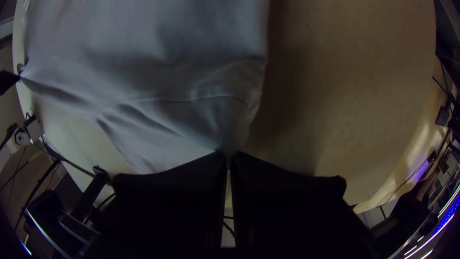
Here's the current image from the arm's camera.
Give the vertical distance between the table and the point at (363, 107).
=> Its height is 0.0 in.
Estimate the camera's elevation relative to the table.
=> It's 5.6 in up.
